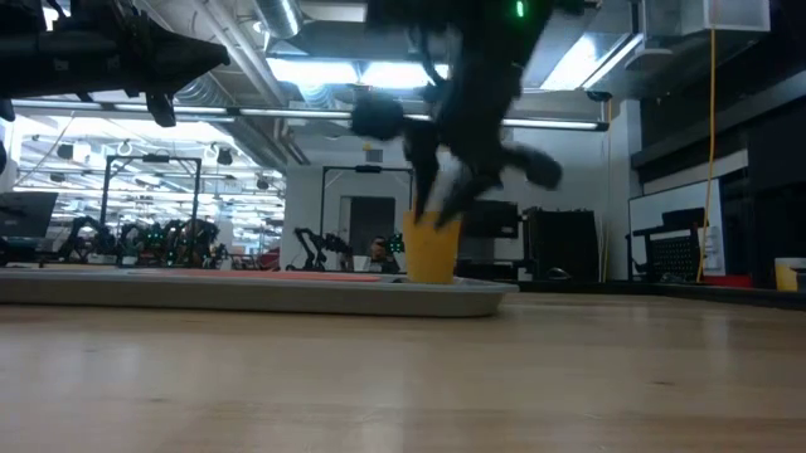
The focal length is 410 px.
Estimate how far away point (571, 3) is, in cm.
29.0
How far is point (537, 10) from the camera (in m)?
0.286
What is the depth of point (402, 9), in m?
0.290
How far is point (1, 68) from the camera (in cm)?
36.0
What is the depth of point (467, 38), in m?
0.306
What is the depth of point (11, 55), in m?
0.360
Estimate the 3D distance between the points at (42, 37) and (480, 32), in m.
0.389
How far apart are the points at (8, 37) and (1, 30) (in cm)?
3.6
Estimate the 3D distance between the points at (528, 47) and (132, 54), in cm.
36.7
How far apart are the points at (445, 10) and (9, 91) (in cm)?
39.8
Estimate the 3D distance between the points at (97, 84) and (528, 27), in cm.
39.8
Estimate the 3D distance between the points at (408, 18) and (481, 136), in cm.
10.2
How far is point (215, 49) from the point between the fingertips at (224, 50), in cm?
1.1
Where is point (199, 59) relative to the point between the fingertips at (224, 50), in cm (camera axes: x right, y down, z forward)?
-1.7, 1.7, -2.0
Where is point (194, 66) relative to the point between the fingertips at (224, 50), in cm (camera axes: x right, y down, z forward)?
-2.7, 2.0, -1.0
